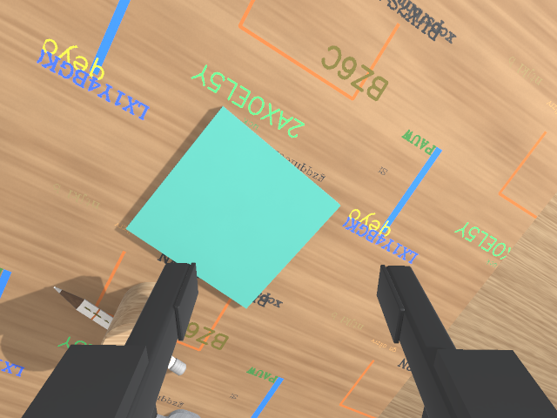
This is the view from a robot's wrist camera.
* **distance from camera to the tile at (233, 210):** 234 mm
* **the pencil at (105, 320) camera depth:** 245 mm
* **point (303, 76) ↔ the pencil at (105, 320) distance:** 191 mm
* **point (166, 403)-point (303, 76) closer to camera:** point (303, 76)
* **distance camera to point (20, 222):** 227 mm
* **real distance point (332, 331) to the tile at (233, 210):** 116 mm
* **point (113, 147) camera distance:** 219 mm
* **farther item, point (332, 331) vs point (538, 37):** point (332, 331)
